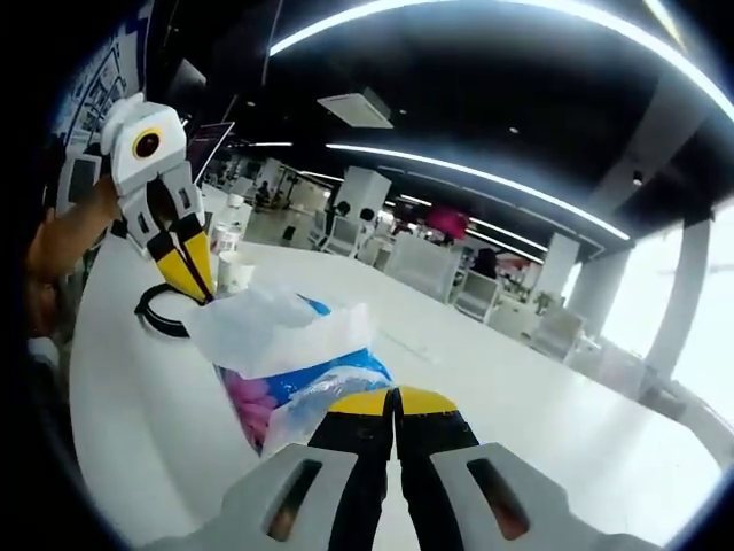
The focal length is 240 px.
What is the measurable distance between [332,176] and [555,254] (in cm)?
551.1

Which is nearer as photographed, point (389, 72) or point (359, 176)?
point (389, 72)

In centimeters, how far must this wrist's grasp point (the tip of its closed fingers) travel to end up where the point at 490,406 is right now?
34.5

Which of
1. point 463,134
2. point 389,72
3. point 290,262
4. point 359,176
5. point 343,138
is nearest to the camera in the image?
point 290,262

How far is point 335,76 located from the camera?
7.791ft

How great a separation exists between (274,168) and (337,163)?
1.470 m

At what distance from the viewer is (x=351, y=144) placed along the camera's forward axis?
176.33 inches

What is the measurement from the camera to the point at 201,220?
158 millimetres

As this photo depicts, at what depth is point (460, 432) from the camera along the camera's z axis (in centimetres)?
7.0

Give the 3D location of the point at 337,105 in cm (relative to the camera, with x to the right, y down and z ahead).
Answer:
(-76.7, -258.7, 287.8)

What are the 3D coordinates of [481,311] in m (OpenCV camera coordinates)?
(1.059, 0.374, 2.658)

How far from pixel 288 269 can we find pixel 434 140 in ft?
12.054

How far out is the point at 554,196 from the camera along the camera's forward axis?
3.279m

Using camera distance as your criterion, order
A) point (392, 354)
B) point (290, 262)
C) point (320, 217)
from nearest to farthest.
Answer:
point (392, 354), point (290, 262), point (320, 217)

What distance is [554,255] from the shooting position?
4790 mm

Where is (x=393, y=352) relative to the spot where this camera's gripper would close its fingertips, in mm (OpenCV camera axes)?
(-2, 88, 330)

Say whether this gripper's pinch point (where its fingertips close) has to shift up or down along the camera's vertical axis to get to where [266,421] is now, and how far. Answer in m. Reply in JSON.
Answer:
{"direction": "down", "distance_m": 0.027}

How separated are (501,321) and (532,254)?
10.050 feet

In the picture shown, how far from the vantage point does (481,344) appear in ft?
2.327

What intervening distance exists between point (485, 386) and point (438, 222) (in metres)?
3.130

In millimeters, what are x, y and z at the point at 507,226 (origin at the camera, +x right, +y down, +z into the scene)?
(2745, -1221, 5102)

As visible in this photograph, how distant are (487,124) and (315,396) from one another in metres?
3.341

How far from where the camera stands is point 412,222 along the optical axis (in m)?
3.747

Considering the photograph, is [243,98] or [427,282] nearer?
[427,282]

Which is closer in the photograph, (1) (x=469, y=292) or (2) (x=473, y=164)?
(1) (x=469, y=292)

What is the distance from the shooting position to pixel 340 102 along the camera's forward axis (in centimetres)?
279.1

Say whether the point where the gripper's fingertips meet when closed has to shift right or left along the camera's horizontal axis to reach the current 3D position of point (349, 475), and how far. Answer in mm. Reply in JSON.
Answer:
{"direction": "left", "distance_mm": 22}
